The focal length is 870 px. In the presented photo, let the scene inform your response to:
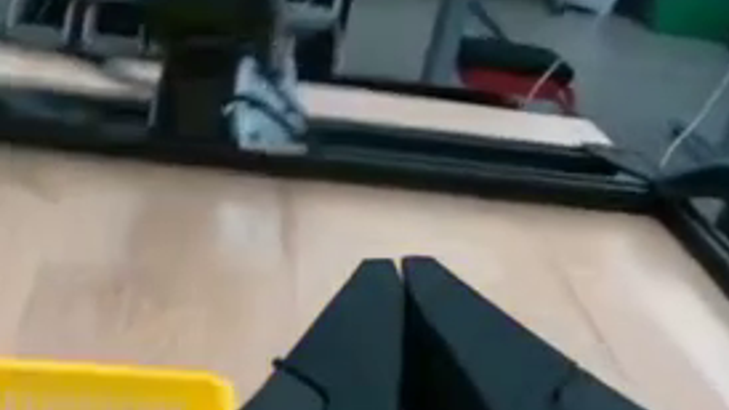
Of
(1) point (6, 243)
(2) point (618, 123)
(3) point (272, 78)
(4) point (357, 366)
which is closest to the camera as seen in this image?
(4) point (357, 366)

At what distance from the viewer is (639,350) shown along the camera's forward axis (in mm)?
517

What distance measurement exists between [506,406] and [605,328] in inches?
18.99

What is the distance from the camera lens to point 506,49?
262.9 cm

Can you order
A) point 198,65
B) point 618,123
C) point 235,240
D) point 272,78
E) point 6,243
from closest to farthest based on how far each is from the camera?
point 6,243, point 235,240, point 198,65, point 272,78, point 618,123

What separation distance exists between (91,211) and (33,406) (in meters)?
0.217

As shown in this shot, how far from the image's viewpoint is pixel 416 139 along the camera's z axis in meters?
0.671

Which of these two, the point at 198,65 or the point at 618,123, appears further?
the point at 618,123

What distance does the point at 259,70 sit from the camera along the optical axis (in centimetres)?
62.0

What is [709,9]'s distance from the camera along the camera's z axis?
13.451 feet

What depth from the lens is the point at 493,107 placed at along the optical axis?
2.735 ft

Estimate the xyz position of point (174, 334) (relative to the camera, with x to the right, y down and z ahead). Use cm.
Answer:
(-9.8, 6.6, 44.1)

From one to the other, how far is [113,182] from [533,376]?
51.6 centimetres

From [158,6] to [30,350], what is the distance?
0.787ft

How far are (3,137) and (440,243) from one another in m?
0.302

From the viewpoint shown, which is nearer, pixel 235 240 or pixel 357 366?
pixel 357 366

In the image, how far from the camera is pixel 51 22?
209.0cm

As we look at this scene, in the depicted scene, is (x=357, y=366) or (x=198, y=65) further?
(x=198, y=65)

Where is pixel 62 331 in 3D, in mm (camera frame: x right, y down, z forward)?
(-151, 63, 425)

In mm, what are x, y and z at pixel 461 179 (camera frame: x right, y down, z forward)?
(70, -20, 642)

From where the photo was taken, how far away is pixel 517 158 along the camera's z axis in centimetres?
68.8

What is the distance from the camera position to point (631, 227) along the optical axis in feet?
2.164

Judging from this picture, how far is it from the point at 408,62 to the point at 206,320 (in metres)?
2.606
